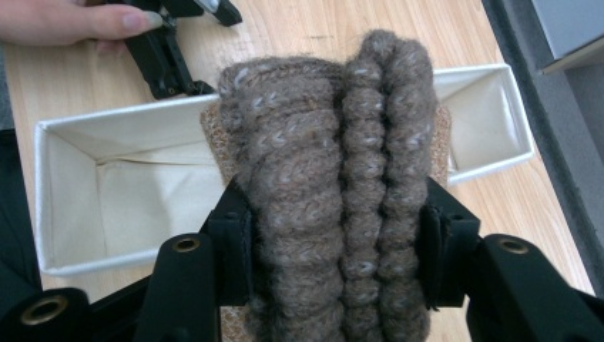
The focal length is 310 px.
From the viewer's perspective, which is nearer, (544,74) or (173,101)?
(173,101)

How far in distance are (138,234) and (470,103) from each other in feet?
1.211

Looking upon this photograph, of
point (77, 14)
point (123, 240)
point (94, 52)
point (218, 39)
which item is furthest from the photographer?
point (218, 39)

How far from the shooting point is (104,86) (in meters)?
0.302

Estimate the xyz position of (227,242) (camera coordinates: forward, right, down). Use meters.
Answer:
(0.073, -0.017, 0.017)

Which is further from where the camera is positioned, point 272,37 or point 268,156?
point 272,37

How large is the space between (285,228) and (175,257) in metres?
0.025

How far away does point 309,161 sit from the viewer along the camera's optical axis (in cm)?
7.6

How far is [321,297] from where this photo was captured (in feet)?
0.249

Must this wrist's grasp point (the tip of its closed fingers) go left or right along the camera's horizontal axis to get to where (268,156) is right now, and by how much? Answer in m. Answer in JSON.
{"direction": "left", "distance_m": 0.017}

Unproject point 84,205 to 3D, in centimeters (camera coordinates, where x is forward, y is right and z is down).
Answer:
(24.4, -17.2, 2.8)

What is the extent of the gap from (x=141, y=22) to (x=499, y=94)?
33.4 cm

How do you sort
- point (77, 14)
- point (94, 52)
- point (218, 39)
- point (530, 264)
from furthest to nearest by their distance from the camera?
1. point (218, 39)
2. point (94, 52)
3. point (77, 14)
4. point (530, 264)

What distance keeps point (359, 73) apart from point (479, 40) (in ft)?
1.545

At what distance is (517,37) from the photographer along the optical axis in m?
1.361

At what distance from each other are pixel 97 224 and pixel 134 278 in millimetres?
58

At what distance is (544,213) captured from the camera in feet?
1.370

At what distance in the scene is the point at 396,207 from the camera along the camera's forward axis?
0.258 ft

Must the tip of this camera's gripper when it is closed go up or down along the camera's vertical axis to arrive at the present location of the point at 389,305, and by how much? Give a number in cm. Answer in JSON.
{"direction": "down", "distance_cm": 2.8}

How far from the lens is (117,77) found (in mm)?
306

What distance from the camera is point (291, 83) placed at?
0.080 metres

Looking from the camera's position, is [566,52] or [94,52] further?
[566,52]

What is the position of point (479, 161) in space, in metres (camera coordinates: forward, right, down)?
(0.347, 0.200, -0.010)

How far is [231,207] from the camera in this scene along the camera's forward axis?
0.080m

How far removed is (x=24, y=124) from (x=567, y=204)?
1665 millimetres

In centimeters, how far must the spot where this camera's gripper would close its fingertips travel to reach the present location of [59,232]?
19.2

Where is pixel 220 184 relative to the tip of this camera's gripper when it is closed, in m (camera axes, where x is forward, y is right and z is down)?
(0.196, -0.090, 0.007)
